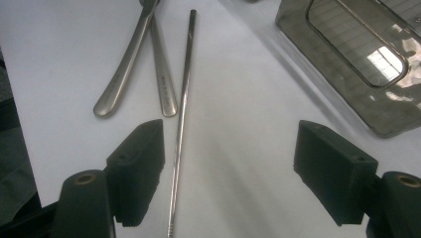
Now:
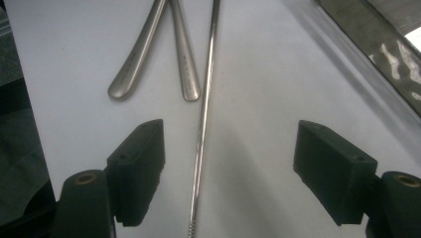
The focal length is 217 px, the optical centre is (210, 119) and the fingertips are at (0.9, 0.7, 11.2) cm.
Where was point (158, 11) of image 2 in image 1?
[139, 37]
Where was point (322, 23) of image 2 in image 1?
[284, 45]
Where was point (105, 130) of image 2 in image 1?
[91, 145]
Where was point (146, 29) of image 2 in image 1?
[128, 54]
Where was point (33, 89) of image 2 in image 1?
[22, 109]
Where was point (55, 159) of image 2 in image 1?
[42, 174]
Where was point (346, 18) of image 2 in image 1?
[303, 40]
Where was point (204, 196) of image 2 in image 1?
[181, 202]
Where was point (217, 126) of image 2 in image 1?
[192, 138]
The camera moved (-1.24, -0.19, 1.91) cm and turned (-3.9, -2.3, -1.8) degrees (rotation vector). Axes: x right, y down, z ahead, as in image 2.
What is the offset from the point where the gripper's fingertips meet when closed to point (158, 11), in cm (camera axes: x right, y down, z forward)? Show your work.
Same point in image 1: (139, 37)
Lens distortion: small
Corrected for the turn = (139, 37) rotated by (3.9, 2.3, 1.8) degrees = (150, 19)
Parallax in x = 150 − 158 = -8 px, too small to triangulate
Estimated depth ≈ 18.3 cm
Right of the camera = (x − centre x) × depth / focal length = (158 − 210) × 18.3 / 217 = -4.4 cm
Down from the camera = (y − centre y) × depth / focal length = (11 − 119) × 18.3 / 217 = -9.1 cm
Offset = (right, down, depth) − fingertips = (-4.4, -9.1, 18.3) − (0.9, 0.7, 11.2) = (-5.3, -9.8, 7.1) cm
Between the fingers? no
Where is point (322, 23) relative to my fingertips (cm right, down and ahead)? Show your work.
Same point in image 1: (284, 45)
Lens distortion: small
Corrected for the turn = (284, 45) rotated by (3.9, 2.3, 1.8) degrees = (299, 29)
Parallax in x = 299 − 322 = -23 px
Pixels from centre = 299 − 210 = 89 px
Depth = (focal length × move right − pixels from centre × move ahead) / parallax = (217 × (-1.24) − 89 × 1.91) / (-23) = (-269.08 − 169.99) / (-23) = -439.07 / (-23) = 19.1 cm
Right of the camera ≈ 10.0 cm
Down from the camera ≈ -8.5 cm
Offset = (right, down, depth) − fingertips = (10.0, -8.5, 19.1) − (0.9, 0.7, 11.2) = (9.1, -9.2, 7.9) cm
Between the fingers? no
